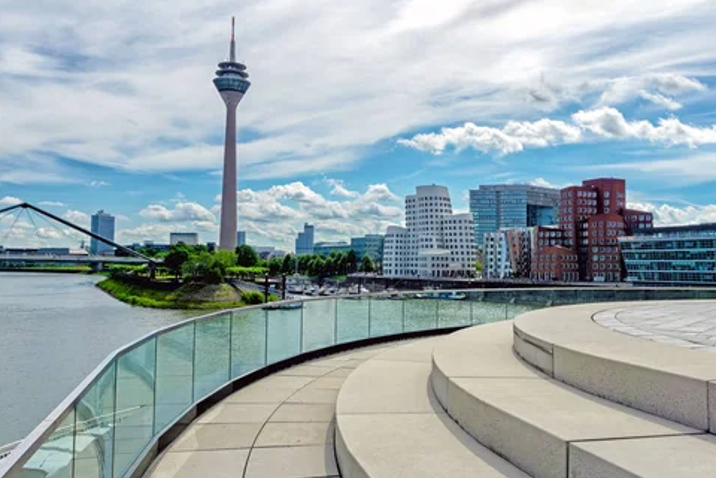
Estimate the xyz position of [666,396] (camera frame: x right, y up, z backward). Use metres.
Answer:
(2.22, -1.14, -3.97)

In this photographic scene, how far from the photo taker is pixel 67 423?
2961 millimetres

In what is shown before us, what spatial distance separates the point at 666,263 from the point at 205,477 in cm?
8219

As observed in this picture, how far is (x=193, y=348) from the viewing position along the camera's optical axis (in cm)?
635

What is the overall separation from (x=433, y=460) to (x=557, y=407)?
1060mm

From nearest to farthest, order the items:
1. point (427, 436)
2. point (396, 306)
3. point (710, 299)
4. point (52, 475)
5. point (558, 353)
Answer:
point (52, 475) → point (427, 436) → point (558, 353) → point (396, 306) → point (710, 299)

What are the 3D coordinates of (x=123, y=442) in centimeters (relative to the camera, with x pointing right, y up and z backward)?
(-173, -151, -427)

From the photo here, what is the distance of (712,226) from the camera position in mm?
72179

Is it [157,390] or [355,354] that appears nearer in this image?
[157,390]

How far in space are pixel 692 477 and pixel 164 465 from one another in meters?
3.97

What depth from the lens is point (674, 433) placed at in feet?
11.8

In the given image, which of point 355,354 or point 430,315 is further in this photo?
point 430,315

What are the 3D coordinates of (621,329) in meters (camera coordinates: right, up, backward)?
(3.28, -1.13, -6.88)

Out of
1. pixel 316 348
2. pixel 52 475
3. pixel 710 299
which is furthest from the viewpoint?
pixel 710 299

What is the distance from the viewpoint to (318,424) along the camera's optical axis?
576 centimetres

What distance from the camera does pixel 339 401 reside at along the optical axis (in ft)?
18.6

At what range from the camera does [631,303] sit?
12.5 meters

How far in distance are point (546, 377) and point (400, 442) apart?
1.90 metres

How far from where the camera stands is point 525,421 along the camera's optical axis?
377cm

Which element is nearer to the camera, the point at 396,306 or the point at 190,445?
the point at 190,445

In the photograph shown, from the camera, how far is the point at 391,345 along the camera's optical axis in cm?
1060

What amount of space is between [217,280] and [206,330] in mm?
72202

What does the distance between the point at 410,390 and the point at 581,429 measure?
263 centimetres
